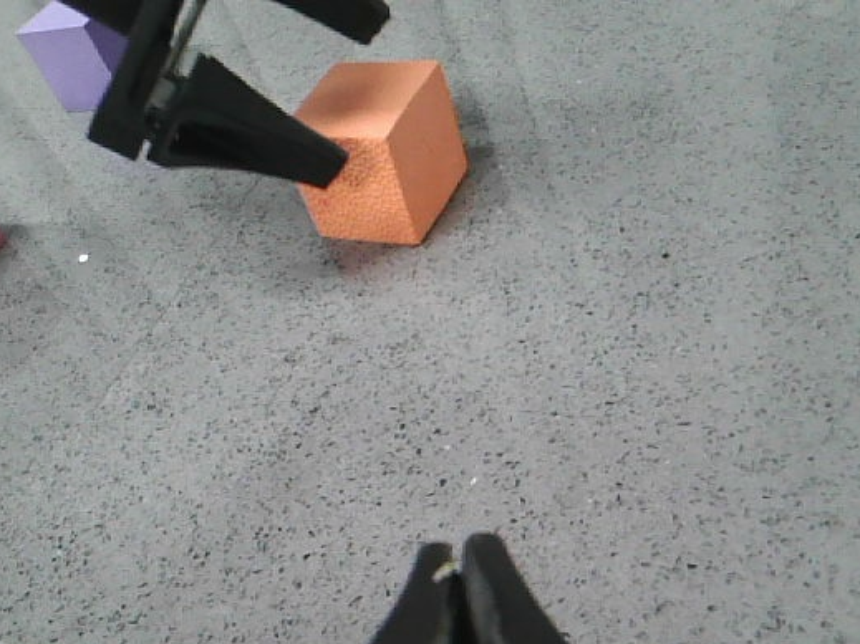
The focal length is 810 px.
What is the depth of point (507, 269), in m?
0.365
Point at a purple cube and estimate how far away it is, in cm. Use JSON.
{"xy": [77, 53], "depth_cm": 55.7}
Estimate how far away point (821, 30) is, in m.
0.431
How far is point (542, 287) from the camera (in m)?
0.352
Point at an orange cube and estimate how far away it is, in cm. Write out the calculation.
Position in the image: (386, 111)
Edges: (379, 63), (386, 242)
Apparent span = √((386 − 379)² + (242 − 63)²) = 179 px
Actual span ≈ 8.3 cm
Distance = focal length × actual span / apparent span = 810 × 8.3 / 179 = 37.6 cm
